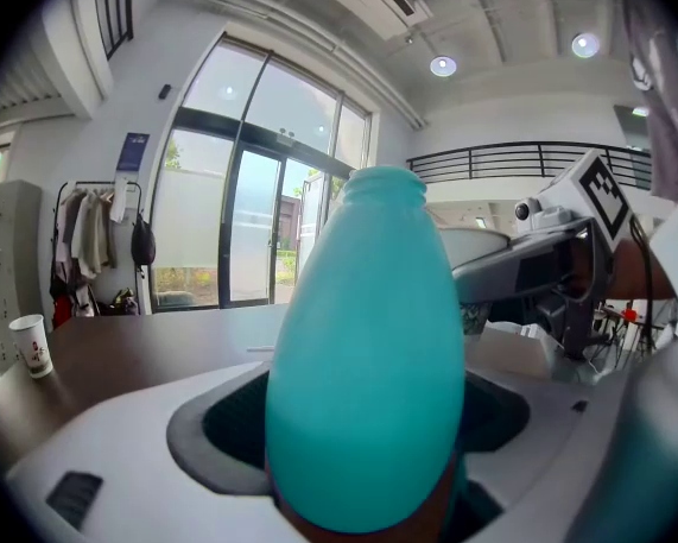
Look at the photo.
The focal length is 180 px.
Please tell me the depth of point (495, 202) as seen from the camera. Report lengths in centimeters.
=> 262.2cm
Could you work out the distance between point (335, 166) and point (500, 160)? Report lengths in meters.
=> 3.312m
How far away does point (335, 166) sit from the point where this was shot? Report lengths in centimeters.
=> 295.6cm
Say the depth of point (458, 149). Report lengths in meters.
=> 2.956m
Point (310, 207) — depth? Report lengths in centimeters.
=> 312.0cm
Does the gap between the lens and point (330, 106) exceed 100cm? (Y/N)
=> Y
